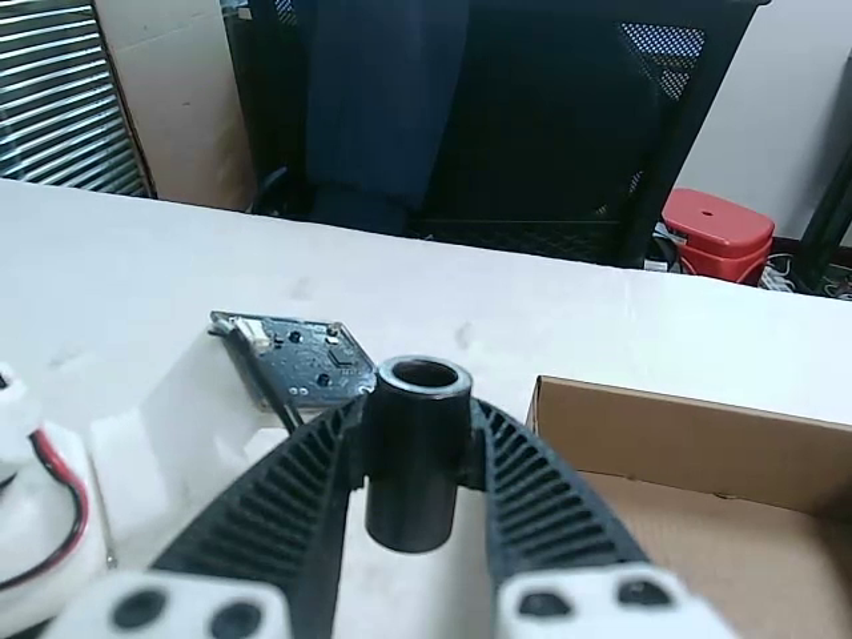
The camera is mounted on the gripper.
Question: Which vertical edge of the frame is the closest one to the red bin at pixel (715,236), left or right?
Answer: Right

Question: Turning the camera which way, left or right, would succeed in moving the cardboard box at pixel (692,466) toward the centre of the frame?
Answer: Right

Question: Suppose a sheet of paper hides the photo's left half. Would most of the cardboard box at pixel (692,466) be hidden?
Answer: No

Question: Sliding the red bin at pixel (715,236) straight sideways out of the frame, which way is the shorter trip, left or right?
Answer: Right

